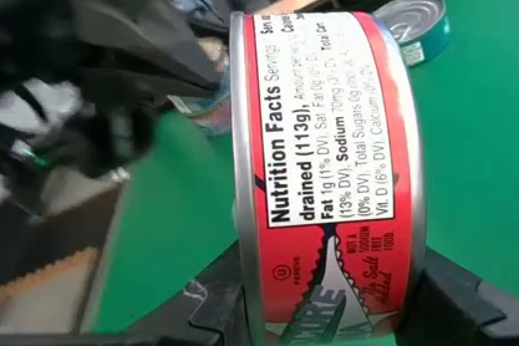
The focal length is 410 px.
What would you say the width of the red-labelled can at pixel <331, 207> is?
The true width of the red-labelled can at pixel <331, 207> is 3.4cm.
Find the distance between the red-labelled can at pixel <331, 207> and the camera.
From where the picture was taken, the red-labelled can at pixel <331, 207> is about 7.2cm away.
Actual length of the red-labelled can at pixel <331, 207>, please.
The longest measurement of the red-labelled can at pixel <331, 207> is around 6.9cm.
How far does the camera sit from the silver-topped can at pixel <411, 15>?
In this image, the depth of the silver-topped can at pixel <411, 15> is roughly 41.4cm.
